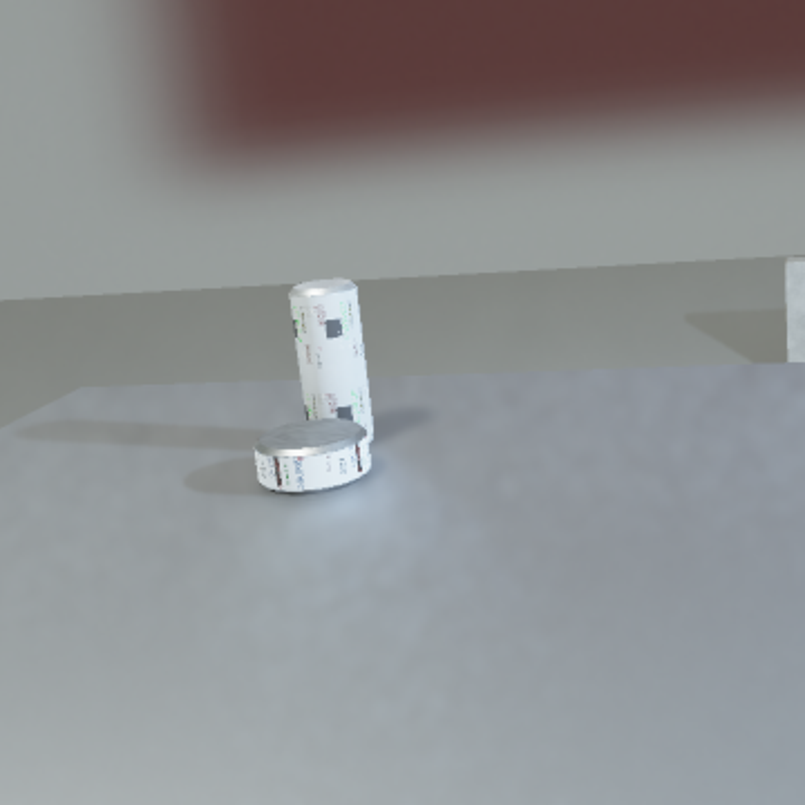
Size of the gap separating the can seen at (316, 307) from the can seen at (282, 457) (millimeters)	11
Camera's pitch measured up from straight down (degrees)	75
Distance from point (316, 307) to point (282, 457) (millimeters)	131
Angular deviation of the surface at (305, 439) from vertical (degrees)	89
